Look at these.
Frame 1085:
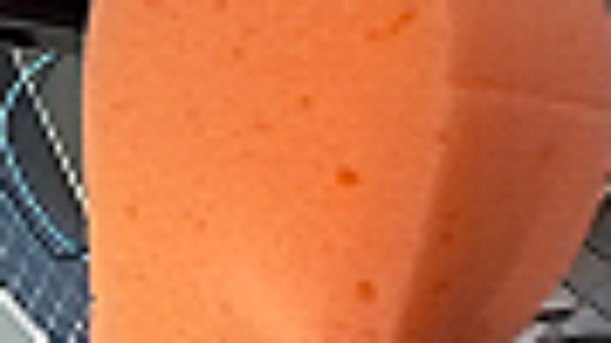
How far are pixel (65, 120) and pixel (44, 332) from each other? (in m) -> 0.947
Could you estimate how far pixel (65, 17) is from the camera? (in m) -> 0.207
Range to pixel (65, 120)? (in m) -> 0.514
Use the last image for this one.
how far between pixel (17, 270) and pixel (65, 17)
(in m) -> 1.223
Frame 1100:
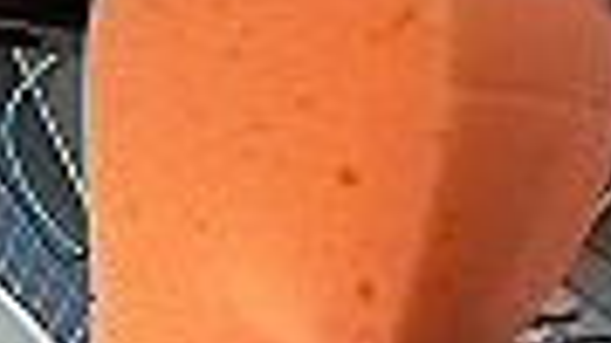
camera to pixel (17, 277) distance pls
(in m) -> 1.284
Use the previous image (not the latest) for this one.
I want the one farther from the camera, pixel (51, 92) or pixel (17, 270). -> pixel (17, 270)
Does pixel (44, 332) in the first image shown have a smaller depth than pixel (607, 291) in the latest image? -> No.
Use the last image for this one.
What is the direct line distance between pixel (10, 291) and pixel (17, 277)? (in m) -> 0.055
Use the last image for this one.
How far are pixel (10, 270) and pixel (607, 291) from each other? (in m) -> 1.146
